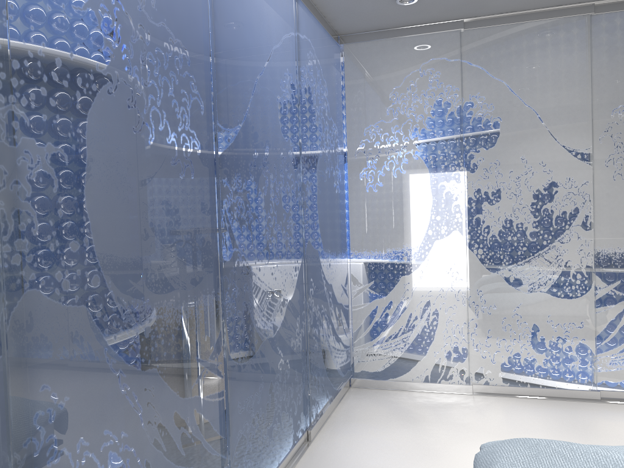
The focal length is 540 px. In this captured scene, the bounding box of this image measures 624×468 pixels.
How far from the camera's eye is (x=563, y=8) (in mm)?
3728

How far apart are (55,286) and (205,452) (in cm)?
105

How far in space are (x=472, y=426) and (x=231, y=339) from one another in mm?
1925

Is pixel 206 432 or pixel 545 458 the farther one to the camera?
pixel 206 432

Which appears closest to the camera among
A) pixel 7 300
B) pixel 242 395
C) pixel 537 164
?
pixel 7 300

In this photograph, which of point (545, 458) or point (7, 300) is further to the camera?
point (545, 458)

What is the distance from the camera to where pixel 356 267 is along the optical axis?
4216 mm

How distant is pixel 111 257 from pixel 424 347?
9.79 feet

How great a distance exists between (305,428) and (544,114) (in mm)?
2671

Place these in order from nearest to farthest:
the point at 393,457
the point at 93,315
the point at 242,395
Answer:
the point at 93,315 < the point at 242,395 < the point at 393,457

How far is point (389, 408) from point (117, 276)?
267 cm

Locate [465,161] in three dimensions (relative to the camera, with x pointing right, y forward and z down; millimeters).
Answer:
(1126, 3969, -530)

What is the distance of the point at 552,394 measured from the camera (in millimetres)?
3865

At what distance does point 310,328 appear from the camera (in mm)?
3314

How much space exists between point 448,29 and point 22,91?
3.33 metres

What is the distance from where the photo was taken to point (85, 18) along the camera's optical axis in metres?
1.52

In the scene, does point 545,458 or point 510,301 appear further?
point 510,301

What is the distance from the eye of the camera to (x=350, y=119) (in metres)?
4.18

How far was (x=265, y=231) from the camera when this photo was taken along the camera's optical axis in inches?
107

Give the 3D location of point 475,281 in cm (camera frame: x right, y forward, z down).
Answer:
(121, 399, 35)

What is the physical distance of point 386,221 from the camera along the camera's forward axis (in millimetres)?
4132

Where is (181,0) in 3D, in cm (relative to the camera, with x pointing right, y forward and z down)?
(-49, 202, -87)

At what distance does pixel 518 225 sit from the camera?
3.88 m
